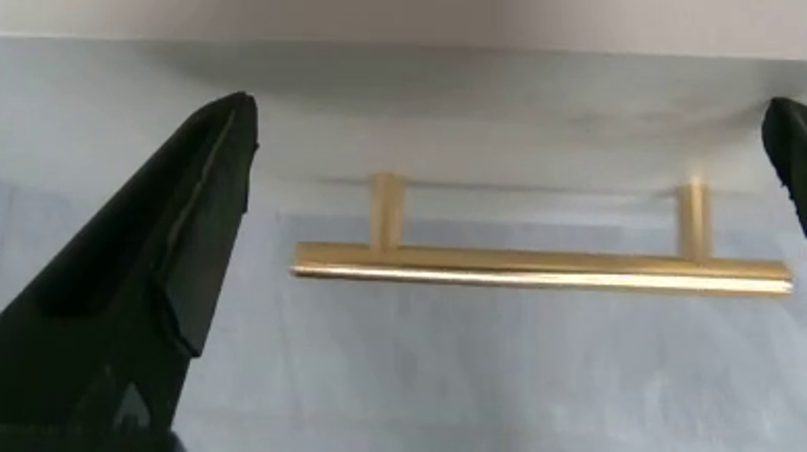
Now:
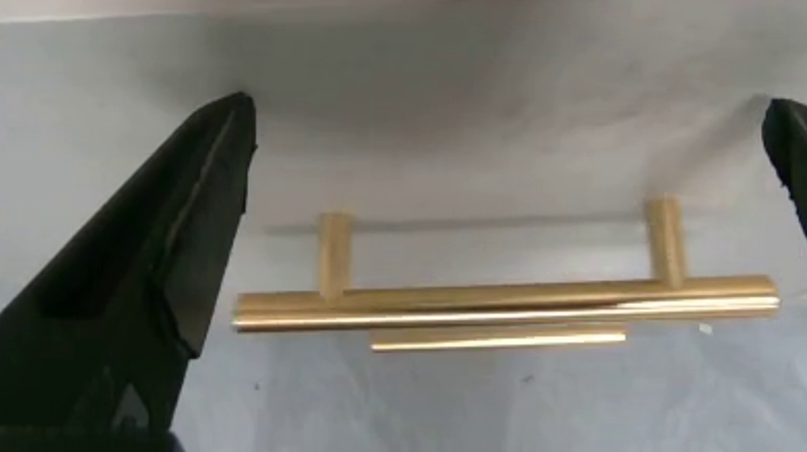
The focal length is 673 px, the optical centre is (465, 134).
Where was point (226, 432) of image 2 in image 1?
[249, 253]
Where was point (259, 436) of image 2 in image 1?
[279, 258]
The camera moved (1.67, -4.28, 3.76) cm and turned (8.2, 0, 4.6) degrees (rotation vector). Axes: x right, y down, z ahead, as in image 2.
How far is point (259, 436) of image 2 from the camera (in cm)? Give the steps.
Same point in image 1: (279, 258)
Lens distortion: small
Without the rotation = (279, 258) rotated by (-8.2, 0, -4.6) degrees = (287, 376)
Disparity in y = 376 - 436 = -60 px
Pixels from centre = 376 - 134 = 242 px
Depth = (focal length * move down - pixels from centre * move ahead) / disparity = (673 * (-4.28) - 242 * 3.76) / (-60) = (-2880.44 - 909.92) / (-60) = -3790.36 / (-60) = 63.2 cm
